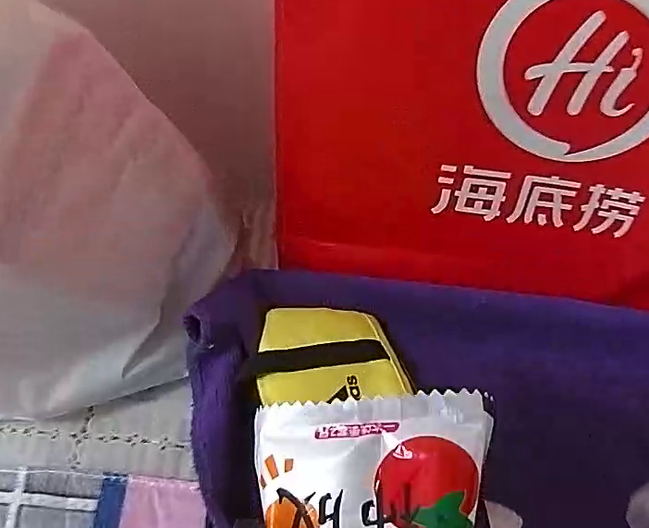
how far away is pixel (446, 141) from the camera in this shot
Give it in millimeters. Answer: It's roughly 217 millimeters from the lens.
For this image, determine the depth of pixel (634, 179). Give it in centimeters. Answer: Close to 22.0 centimeters.
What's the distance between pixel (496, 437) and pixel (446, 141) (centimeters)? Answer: Roughly 13.4 centimeters in a straight line.
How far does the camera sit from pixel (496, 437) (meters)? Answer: Roughly 0.242 meters from the viewpoint.
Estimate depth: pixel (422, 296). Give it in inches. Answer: That's 10.4 inches.
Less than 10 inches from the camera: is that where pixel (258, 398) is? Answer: Yes
